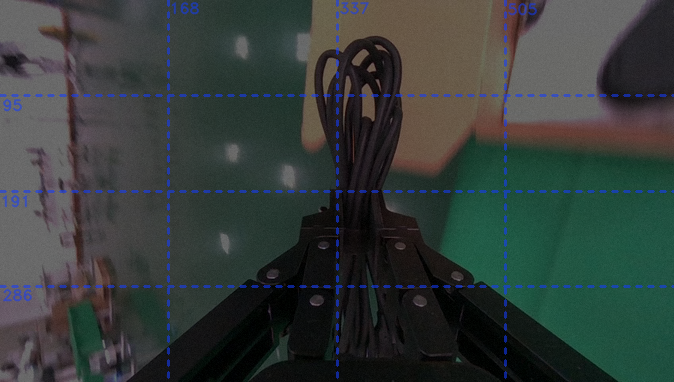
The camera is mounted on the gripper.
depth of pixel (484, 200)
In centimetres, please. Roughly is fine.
35 cm
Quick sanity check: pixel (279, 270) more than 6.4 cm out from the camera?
yes
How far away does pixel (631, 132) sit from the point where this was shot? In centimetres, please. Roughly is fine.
26 cm
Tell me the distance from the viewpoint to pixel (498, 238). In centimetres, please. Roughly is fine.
35 cm
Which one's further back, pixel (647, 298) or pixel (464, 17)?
pixel (464, 17)
